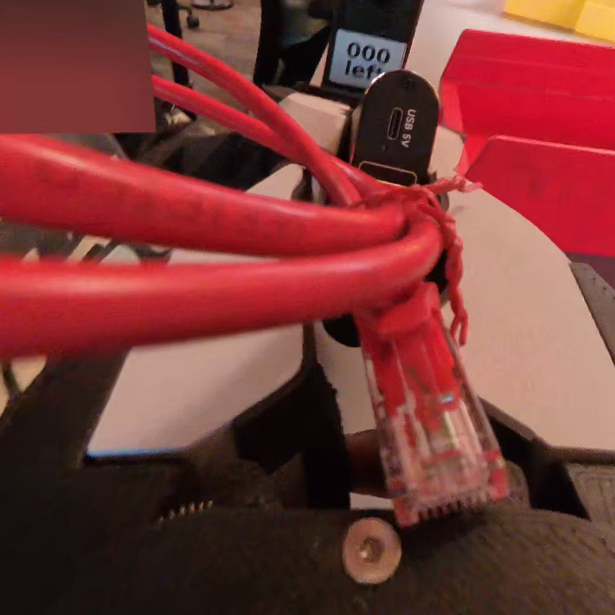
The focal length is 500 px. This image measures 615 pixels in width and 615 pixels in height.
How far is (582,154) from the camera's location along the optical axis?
0.293 m

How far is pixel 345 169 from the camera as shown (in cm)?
10.5

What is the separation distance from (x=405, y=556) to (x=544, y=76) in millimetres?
521

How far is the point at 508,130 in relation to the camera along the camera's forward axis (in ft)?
1.599

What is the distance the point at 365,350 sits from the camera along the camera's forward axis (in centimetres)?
7.2

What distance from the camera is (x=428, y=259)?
0.068 meters

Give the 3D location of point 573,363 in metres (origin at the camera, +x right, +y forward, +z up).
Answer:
(0.040, 0.073, -0.008)

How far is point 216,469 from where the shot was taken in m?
0.070

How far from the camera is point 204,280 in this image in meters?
0.047

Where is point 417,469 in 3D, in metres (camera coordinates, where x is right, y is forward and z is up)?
(0.013, 0.060, -0.017)

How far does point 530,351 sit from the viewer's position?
0.076m

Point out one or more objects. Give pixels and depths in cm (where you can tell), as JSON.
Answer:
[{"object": "switch", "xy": [398, 124], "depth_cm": 13.7}, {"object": "cord", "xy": [161, 202]}]
